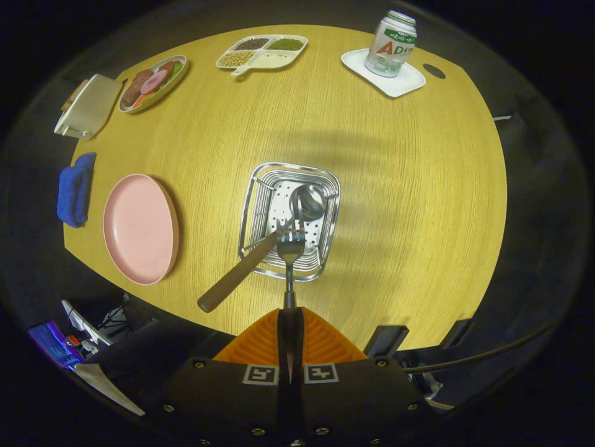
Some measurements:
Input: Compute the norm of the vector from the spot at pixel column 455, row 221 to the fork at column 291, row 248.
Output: Estimated: 25.2 cm.
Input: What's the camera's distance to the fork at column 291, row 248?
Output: I'd estimate 15.6 cm.
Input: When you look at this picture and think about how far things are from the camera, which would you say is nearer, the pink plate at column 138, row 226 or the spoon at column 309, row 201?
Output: Pretty sure it's the spoon.
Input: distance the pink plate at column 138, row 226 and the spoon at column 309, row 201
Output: roughly 29.5 cm
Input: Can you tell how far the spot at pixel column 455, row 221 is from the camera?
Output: Around 23.4 cm.
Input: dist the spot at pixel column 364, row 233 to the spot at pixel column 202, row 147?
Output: roughly 27.3 cm
